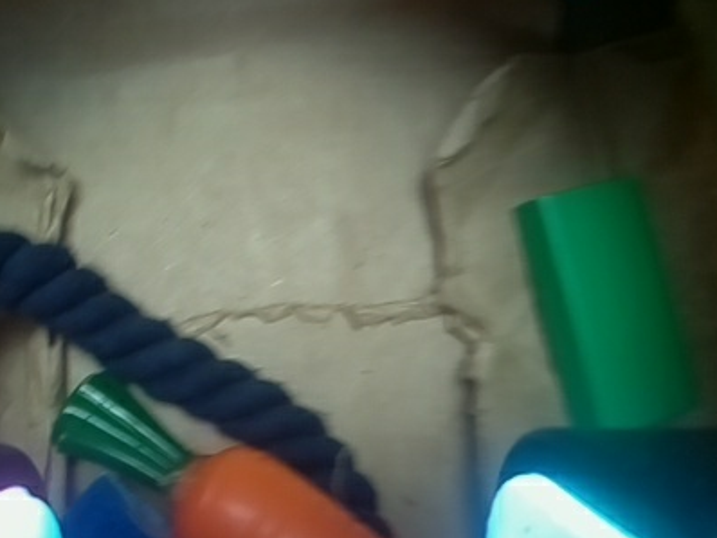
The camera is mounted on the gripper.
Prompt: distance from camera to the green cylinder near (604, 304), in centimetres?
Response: ~15.7 centimetres

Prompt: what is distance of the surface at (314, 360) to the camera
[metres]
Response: ~0.155 metres

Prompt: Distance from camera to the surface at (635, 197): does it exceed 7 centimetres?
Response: yes

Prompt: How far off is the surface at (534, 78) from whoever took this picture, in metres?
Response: ~0.168 metres

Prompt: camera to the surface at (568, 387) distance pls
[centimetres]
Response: ~16.1 centimetres

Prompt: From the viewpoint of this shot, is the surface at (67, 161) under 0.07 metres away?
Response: no

